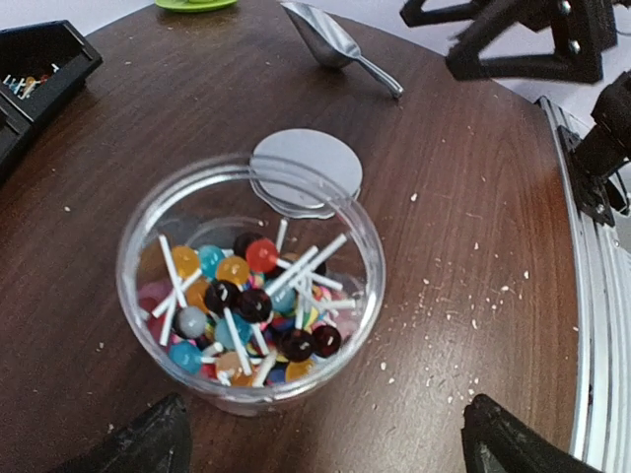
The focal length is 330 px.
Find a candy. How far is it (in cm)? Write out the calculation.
Location: (251, 296)
Edges: (241, 293), (268, 319)
Apparent size = sqrt((268 - 241)^2 + (319 - 293)^2) = 37 px
True size: about 1.4 cm
Distance = focal length * true size / apparent size = 330 * 1.4 / 37 = 12.5 cm
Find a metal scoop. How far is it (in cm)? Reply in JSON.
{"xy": [330, 39], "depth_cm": 31.6}
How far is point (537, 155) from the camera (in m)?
0.357
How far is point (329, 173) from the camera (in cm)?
24.0
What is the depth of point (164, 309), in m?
0.123
